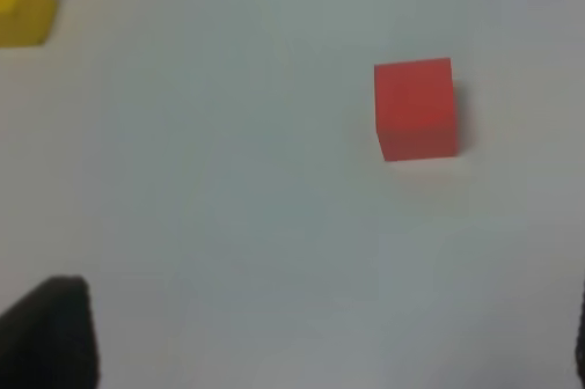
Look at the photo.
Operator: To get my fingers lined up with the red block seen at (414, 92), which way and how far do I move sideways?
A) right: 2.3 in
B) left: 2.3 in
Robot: A
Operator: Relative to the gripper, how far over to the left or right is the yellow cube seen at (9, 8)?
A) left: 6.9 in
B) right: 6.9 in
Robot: A
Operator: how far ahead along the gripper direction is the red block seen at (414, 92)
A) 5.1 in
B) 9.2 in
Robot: B
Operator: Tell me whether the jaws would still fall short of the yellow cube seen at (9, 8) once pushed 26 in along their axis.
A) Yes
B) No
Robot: B
